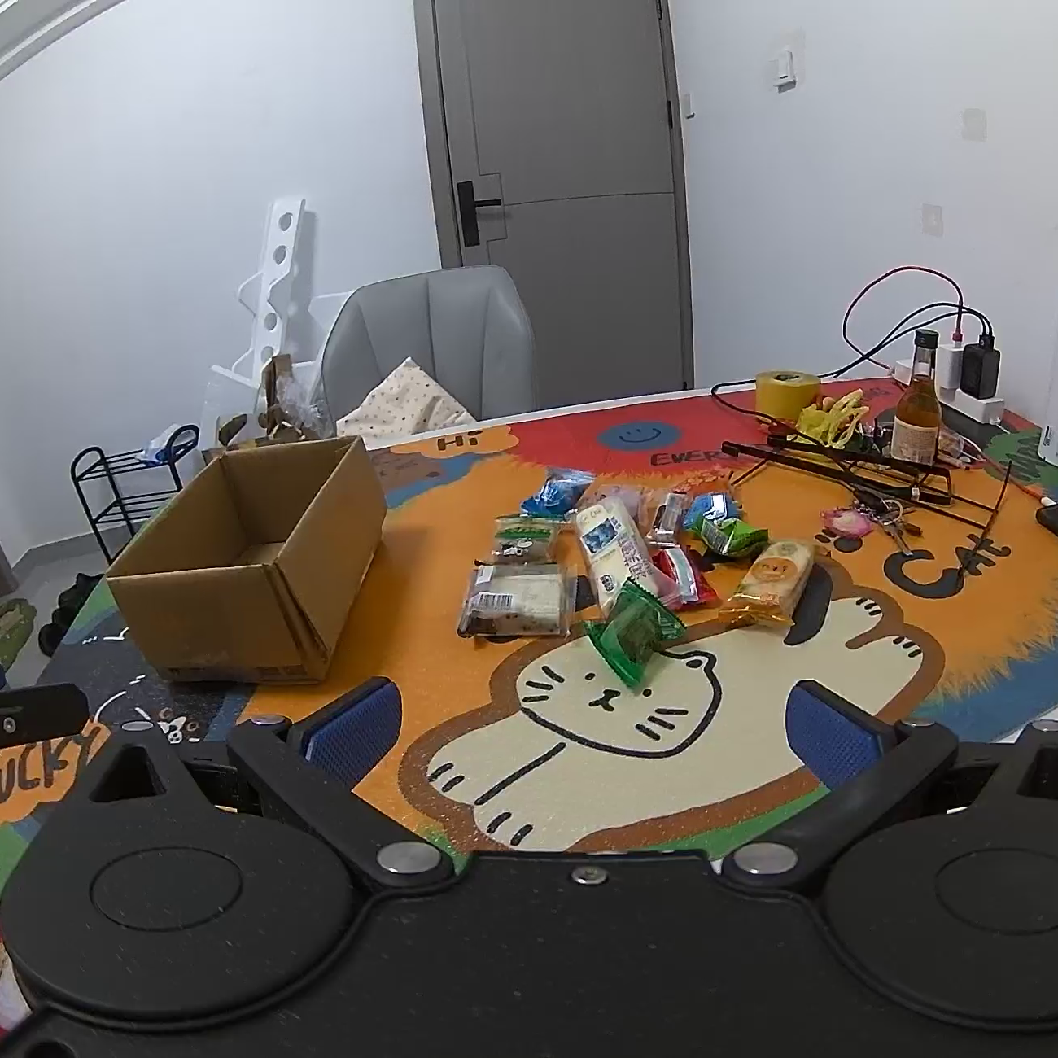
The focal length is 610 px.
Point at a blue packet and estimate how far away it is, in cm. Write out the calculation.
Location: (714, 504)
Edge pixels: (685, 518), (735, 500)
Size in the image = sqrt((735 - 685)^2 + (518 - 500)^2) = 53 px
Actual size ≈ 4.3 cm
Depth = focal length * actual size / size in the image = 610 * 4.3 / 53 = 49.5 cm
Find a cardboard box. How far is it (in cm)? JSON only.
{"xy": [243, 578], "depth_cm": 32.6}
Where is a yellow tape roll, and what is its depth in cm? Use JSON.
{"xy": [781, 391], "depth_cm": 67.3}
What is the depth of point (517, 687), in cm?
36.9
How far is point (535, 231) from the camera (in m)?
1.94
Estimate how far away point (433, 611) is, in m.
0.44
